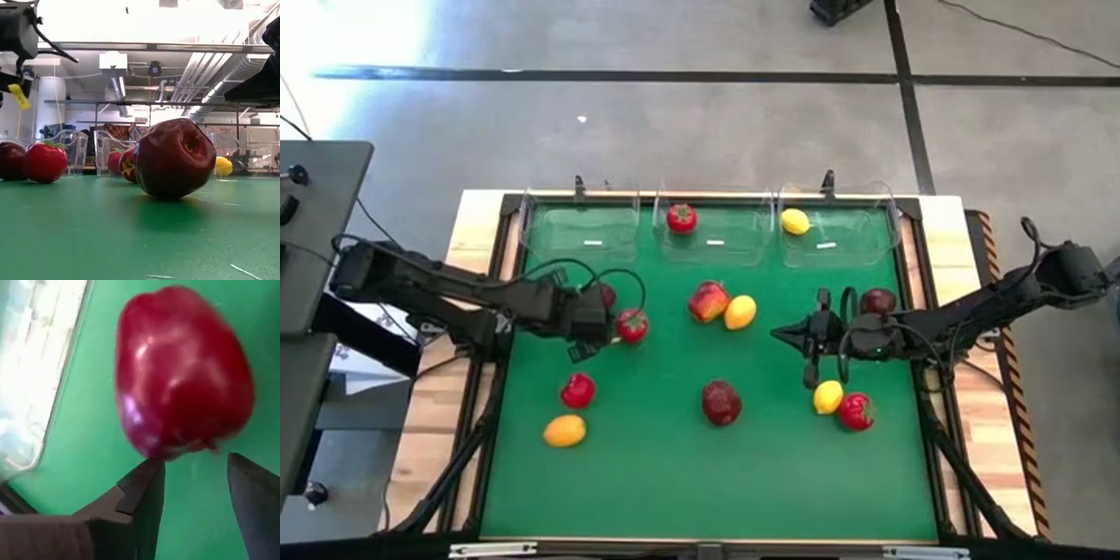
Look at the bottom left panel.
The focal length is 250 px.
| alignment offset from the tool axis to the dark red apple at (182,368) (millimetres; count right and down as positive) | [-8, -42] |
